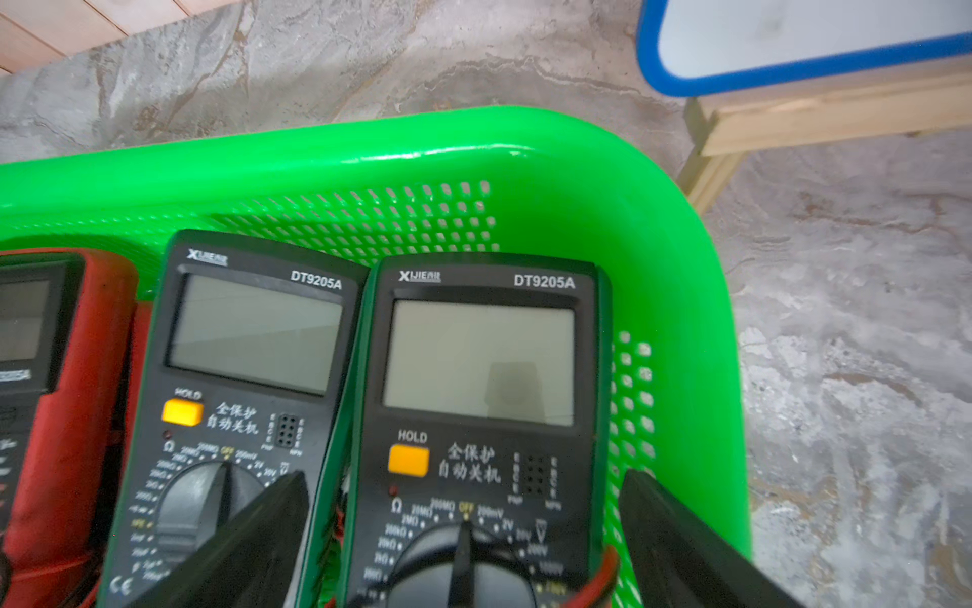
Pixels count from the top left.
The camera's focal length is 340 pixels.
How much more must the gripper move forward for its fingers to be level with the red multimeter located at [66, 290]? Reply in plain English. The red multimeter located at [66, 290]: 76 mm.
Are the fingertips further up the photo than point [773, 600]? Yes.
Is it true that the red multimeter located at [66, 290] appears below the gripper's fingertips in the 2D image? No.
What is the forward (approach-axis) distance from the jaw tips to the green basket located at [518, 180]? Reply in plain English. 65 mm in the pointing direction.
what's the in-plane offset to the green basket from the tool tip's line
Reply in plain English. The offset is 17 mm to the right and 69 mm up.
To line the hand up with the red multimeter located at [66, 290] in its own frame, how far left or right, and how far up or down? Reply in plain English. The sideways and vertical offset from the gripper's axis to the red multimeter located at [66, 290] is 184 mm to the left and 22 mm up.
